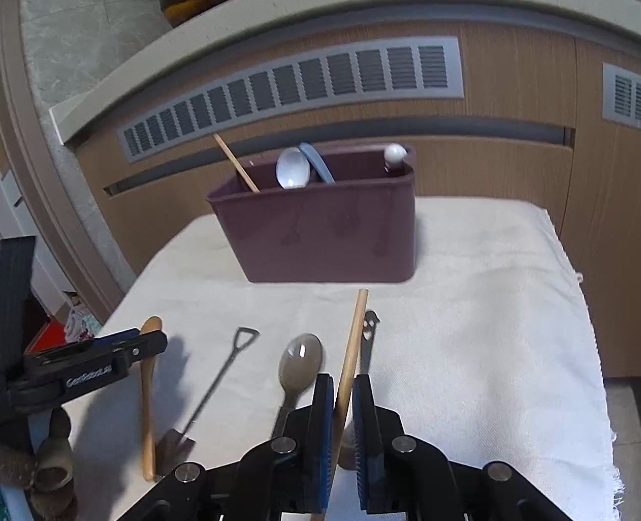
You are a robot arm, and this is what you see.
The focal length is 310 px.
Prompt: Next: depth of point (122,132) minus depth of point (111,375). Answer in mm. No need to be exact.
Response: Roughly 340 mm

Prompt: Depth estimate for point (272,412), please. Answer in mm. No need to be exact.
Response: Roughly 203 mm

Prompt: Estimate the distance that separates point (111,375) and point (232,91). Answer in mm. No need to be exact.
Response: Roughly 402 mm

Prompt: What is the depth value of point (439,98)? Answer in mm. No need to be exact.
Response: Roughly 329 mm

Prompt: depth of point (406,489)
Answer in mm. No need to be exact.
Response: Roughly 62 mm

